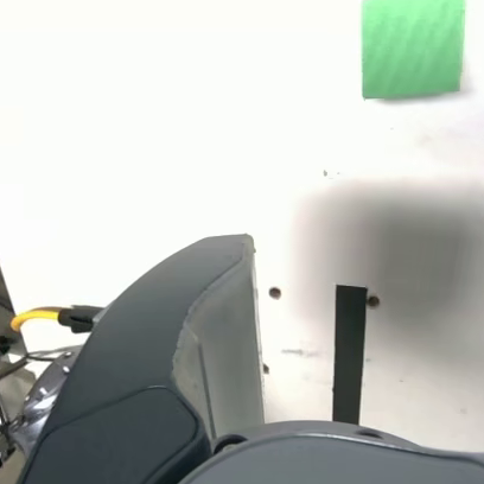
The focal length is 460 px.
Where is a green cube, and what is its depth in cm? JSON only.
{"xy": [412, 44], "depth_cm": 19.1}
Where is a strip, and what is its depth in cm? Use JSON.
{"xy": [350, 351], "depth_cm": 31.7}
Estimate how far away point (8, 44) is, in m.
0.289
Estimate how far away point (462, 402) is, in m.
0.309
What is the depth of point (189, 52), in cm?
25.8
